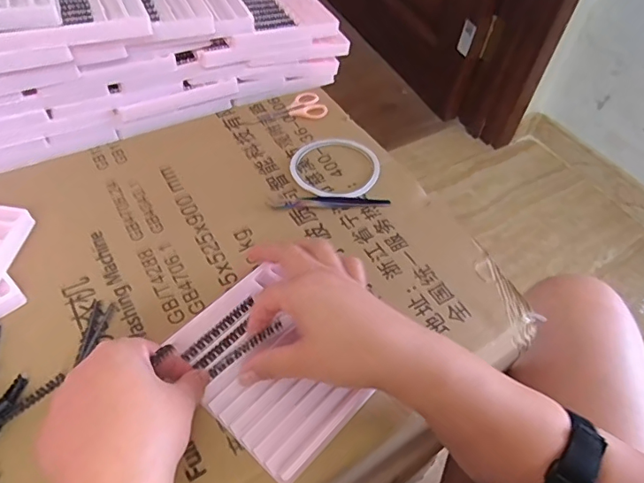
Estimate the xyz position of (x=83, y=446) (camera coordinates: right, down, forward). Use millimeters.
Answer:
(-128, 110, 266)

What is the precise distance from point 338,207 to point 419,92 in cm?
124.7

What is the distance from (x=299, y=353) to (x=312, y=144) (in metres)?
0.28

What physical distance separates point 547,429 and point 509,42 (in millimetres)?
1244

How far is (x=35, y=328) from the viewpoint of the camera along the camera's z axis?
39.9 centimetres

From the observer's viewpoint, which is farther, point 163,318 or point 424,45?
point 424,45

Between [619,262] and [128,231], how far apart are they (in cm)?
121.9

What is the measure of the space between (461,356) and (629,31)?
1.23 meters

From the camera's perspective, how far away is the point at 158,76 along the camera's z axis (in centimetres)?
51.1

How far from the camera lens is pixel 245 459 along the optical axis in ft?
1.15

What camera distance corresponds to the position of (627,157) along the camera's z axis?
131.7cm

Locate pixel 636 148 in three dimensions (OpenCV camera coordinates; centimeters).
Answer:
(81.7, -24.2, 128.9)

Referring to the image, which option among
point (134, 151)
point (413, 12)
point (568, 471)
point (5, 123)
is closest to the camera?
point (568, 471)

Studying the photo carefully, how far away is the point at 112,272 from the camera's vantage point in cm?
44.1

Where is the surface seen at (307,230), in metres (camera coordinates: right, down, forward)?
(-0.014, -0.011, 0.483)

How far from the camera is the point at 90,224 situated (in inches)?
18.56

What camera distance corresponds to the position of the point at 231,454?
0.35 m

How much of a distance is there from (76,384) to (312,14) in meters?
0.47

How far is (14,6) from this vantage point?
0.41m

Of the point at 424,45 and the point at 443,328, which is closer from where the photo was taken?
the point at 443,328

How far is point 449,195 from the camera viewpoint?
1.33 metres

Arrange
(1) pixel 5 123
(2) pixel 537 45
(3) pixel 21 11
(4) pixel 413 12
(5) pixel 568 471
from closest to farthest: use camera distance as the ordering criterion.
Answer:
(5) pixel 568 471 → (3) pixel 21 11 → (1) pixel 5 123 → (2) pixel 537 45 → (4) pixel 413 12

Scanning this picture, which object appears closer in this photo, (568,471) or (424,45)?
(568,471)
